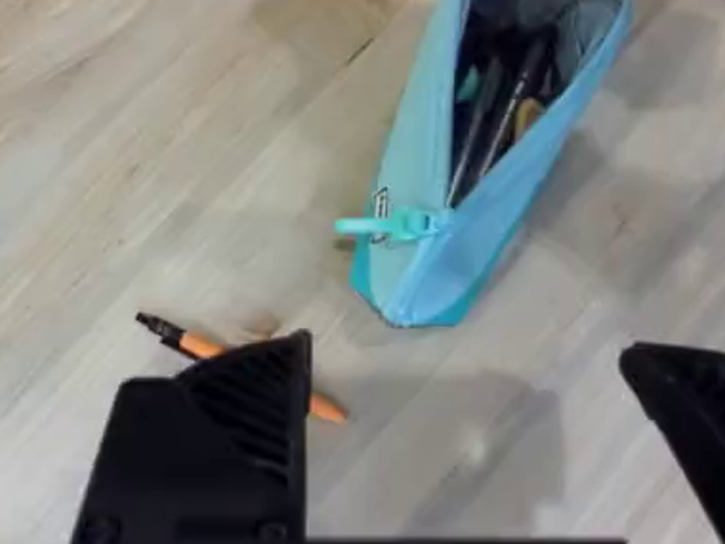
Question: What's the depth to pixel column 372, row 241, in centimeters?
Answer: 41.8 centimeters

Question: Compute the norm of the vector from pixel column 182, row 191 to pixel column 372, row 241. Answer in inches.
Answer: 5.3 inches

